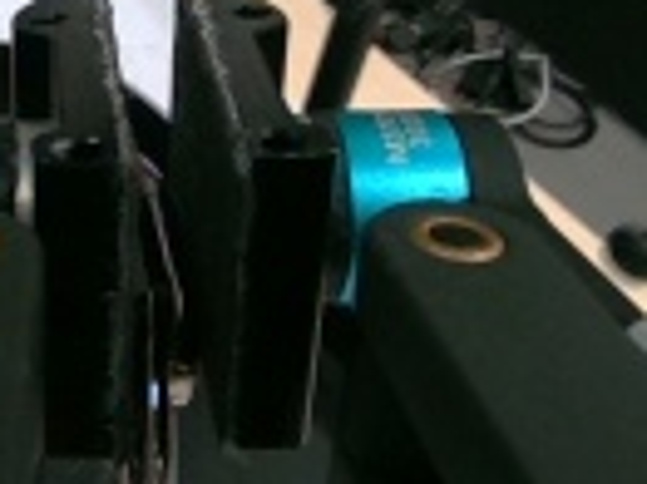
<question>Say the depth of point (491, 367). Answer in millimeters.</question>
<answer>68 mm</answer>
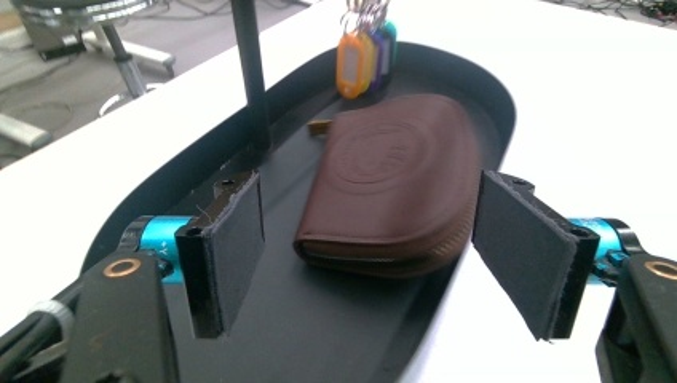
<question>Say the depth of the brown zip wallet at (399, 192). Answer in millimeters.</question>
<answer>178 mm</answer>
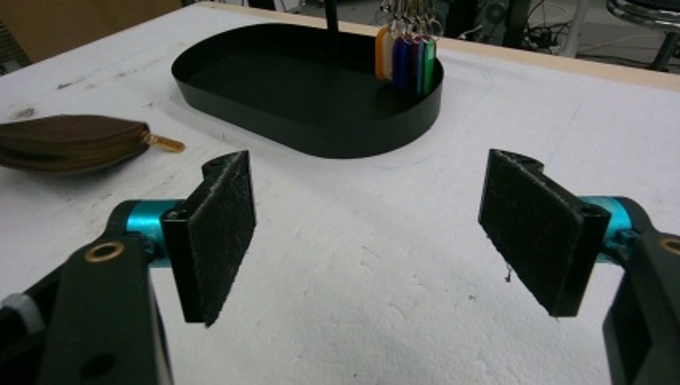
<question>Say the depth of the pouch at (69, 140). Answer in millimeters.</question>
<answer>275 mm</answer>
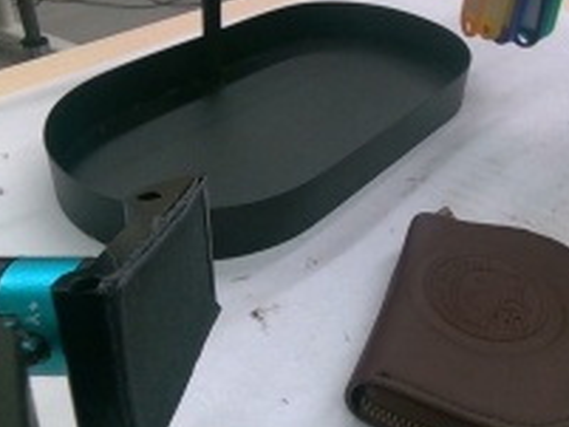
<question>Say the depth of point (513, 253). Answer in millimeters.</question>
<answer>254 mm</answer>
